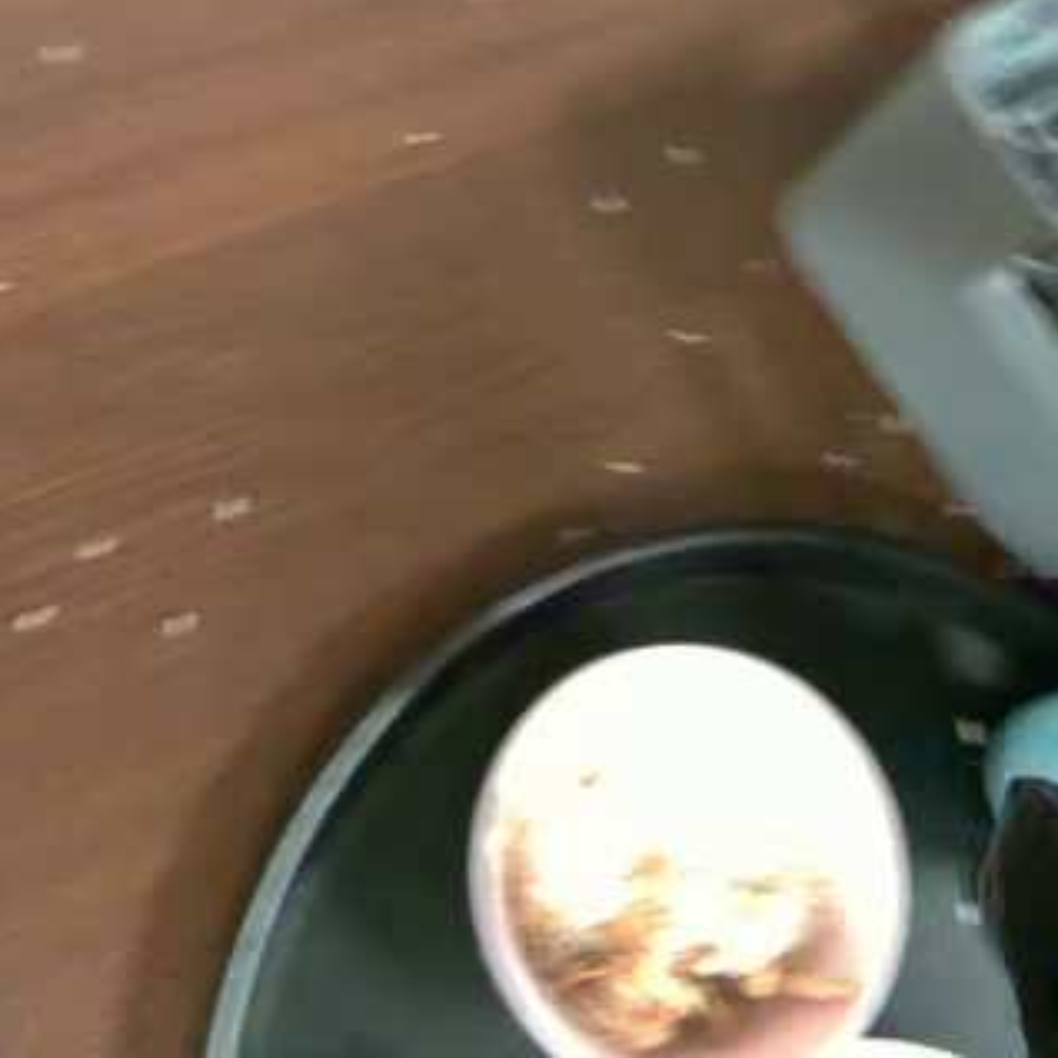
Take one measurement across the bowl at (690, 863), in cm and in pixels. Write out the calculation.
Actual size ≈ 12.4 cm
Edges: (470, 850), (906, 850)
Size in the image = 906 − 470 = 436 px
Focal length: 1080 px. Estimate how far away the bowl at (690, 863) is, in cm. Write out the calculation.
Depth = focal length × actual size ÷ size in the image = 1080 × 12.4 ÷ 436 = 30.7 cm
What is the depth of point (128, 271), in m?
0.372
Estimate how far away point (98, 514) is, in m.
0.345
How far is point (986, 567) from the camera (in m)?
0.393
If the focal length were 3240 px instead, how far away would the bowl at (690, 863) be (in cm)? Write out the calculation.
Depth = focal length × actual size ÷ size in the image = 3240 × 12.4 ÷ 436 = 92.1 cm
